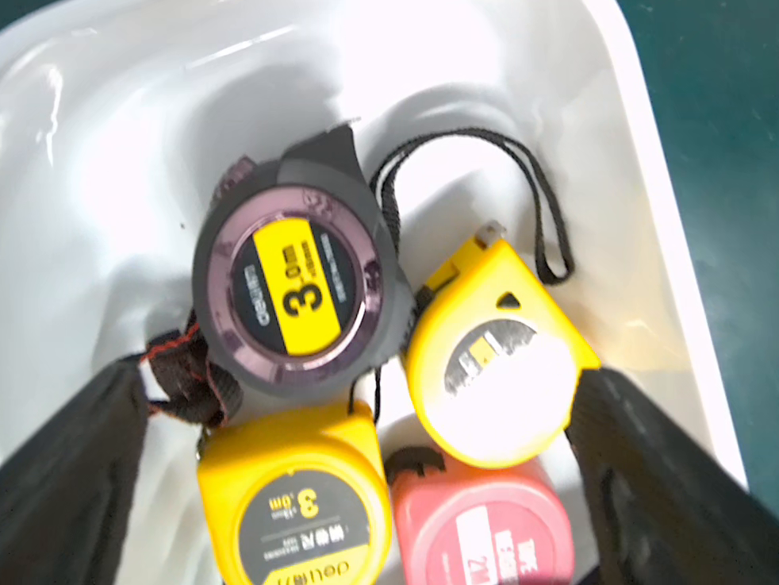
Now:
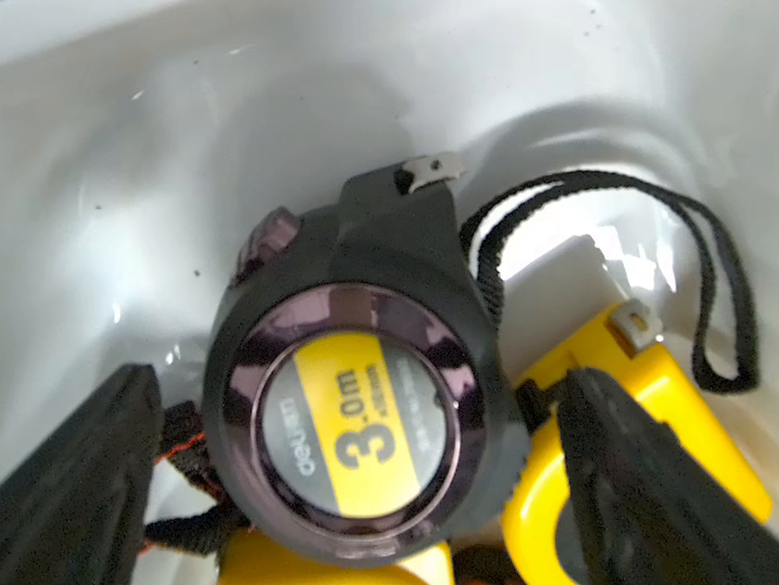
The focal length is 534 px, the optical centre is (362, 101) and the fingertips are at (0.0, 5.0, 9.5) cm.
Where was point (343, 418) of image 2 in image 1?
[287, 280]
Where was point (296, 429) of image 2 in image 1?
[256, 290]
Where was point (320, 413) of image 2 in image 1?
[272, 277]
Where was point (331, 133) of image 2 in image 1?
[278, 111]
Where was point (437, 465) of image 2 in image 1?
[350, 309]
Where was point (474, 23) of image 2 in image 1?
[373, 32]
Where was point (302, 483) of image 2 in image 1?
[261, 330]
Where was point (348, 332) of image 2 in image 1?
[288, 218]
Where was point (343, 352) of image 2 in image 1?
[285, 232]
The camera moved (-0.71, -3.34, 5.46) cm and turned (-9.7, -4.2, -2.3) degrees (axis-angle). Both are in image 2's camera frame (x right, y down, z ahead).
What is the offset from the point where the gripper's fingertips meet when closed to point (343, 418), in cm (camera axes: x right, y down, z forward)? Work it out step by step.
Same point in image 1: (287, 280)
Lens distortion: small
Corrected for the turn = (287, 280) rotated by (9.7, 4.2, 2.3) degrees = (324, 181)
Parallax in y = 181 - 418 = -237 px
Pixels from centre = 181 - 101 = 80 px
Depth = (focal length × move down - pixels from centre × move ahead) / parallax = (534 × (-3.34) - 80 × 5.46) / (-237) = (-1783.56 - 436.8) / (-237) = -2220.36 / (-237) = 9.4 cm
Right of the camera ≈ -0.3 cm
Down from the camera ≈ 5.2 cm
Offset = (right, down, depth) - fingertips = (-0.3, 5.2, 9.4) - (0.0, 5.0, 9.5) = (-0.3, 0.2, -0.1) cm
Between the fingers? yes
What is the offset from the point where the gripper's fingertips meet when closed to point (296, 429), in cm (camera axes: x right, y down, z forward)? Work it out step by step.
Same point in image 1: (256, 290)
Lens distortion: small
Corrected for the turn = (256, 290) rotated by (9.7, 4.2, 2.3) degrees = (295, 188)
Parallax in y = 188 - 429 = -241 px
Pixels from centre = 188 - 101 = 87 px
Depth = (focal length × move down - pixels from centre × move ahead) / parallax = (534 × (-3.34) - 87 × 5.46) / (-241) = (-1783.56 - 475.02) / (-241) = -2258.58 / (-241) = 9.4 cm
Right of the camera ≈ -1.2 cm
Down from the camera ≈ 5.4 cm
Offset = (right, down, depth) - fingertips = (-1.2, 5.4, 9.4) - (0.0, 5.0, 9.5) = (-1.2, 0.4, -0.1) cm
Between the fingers? yes
